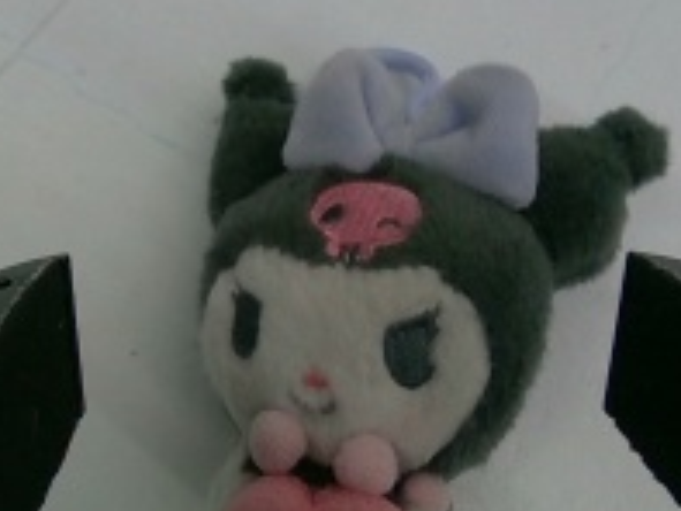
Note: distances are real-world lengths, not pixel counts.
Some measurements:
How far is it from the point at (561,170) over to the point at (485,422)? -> 5.1 cm
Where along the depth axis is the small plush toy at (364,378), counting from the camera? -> 11.6 cm
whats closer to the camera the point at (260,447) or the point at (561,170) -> The point at (260,447)
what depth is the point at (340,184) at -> 13.1 cm
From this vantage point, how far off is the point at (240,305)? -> 12.6 cm
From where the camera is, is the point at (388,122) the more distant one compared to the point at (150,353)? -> No
